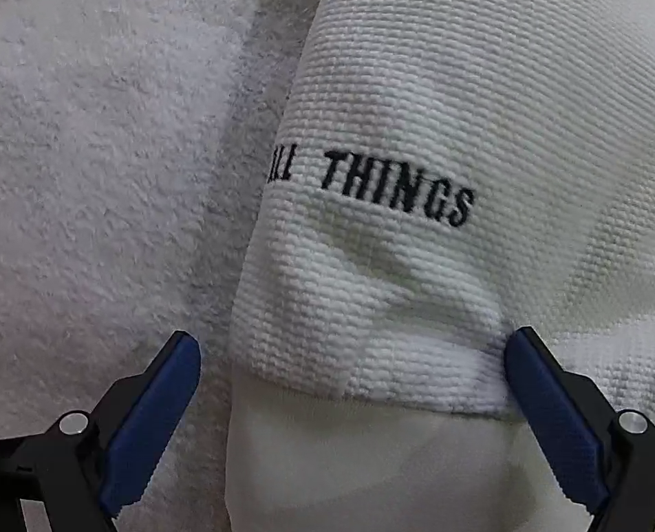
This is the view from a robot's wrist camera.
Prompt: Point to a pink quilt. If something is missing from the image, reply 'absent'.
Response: absent

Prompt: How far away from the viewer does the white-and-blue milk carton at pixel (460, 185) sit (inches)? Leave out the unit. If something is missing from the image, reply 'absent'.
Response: absent

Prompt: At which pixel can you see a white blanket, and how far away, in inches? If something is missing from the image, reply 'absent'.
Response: (29, 138), 4.7 inches

